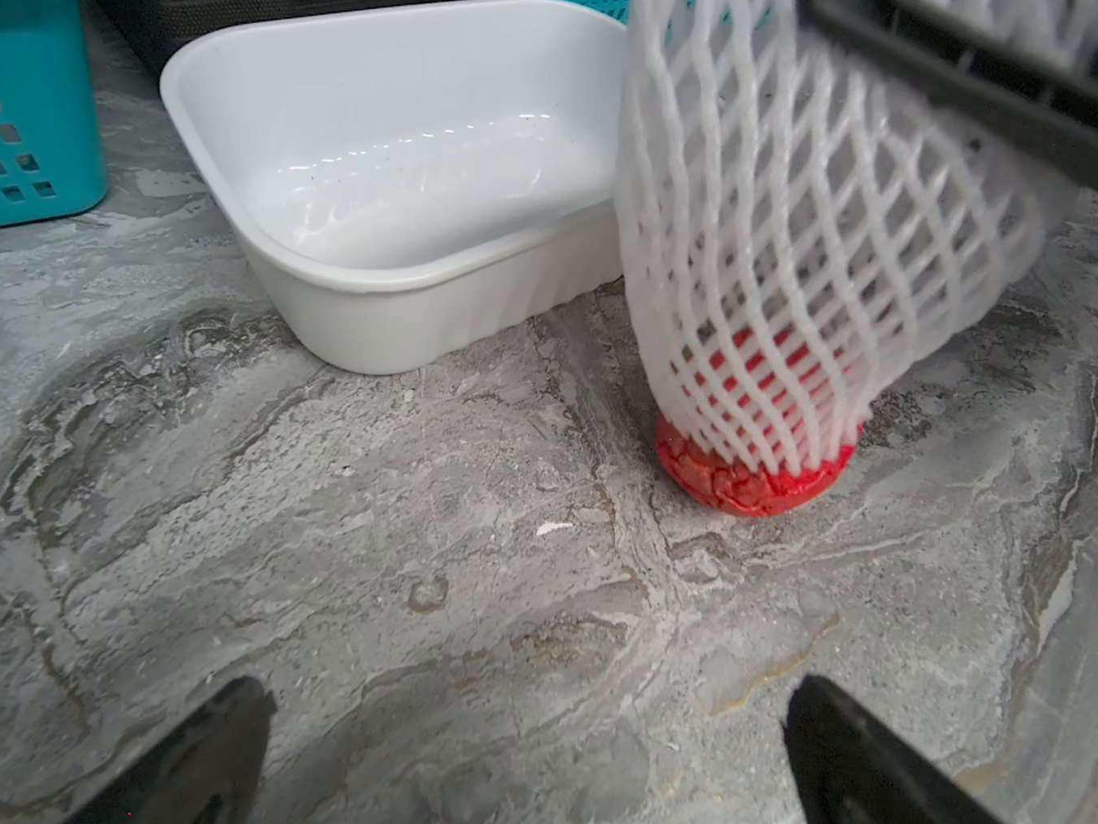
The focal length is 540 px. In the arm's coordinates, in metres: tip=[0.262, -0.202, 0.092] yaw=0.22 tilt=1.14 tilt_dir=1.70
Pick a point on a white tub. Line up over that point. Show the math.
White tub: pixel (442, 318)
Where the gripper would land: (483, 772)
Offset right in the image ≈ -0.026 m
Offset up in the image ≈ 0.131 m
Image right, in the arm's axes = (cos(yaw), sin(yaw)) = (cos(0.22), sin(0.22)) = (0.976, 0.218)
Image up, in the arm's axes = (-sin(yaw), cos(yaw)) = (-0.218, 0.976)
Move = offset right × image right + offset up × image up = -0.026 × (0.976, 0.218) + 0.131 × (-0.218, 0.976) = (-0.054, 0.122) m
Target = tip + move = (0.262, -0.202) + (-0.054, 0.122) = (0.208, -0.080) m
Length of the move = √((-0.054)² + 0.122²) = 0.133 m
Already lined up (within 0.02 m)? 0.133 ≥ 0.02, so no
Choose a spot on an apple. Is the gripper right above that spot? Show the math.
Apple: pixel (748, 485)
Where the gripper would land: (483, 772)
Offset right in the image ≈ 0.086 m
Offset up in the image ≈ 0.078 m
Image right, in the arm's axes = (cos(yaw), sin(yaw)) = (cos(0.22), sin(0.22)) = (0.976, 0.218)
Image up, in the arm's axes = (-sin(yaw), cos(yaw)) = (-0.218, 0.976)
Move = offset right × image right + offset up × image up = 0.086 × (0.976, 0.218) + 0.078 × (-0.218, 0.976) = (0.067, 0.095) m
Target = tip + move = (0.262, -0.202) + (0.067, 0.095) = (0.329, -0.107) m
Length of the move = √(0.067² + 0.095²) = 0.116 m
Lined up (within 0.02 m)? 0.116 ≥ 0.02, so no
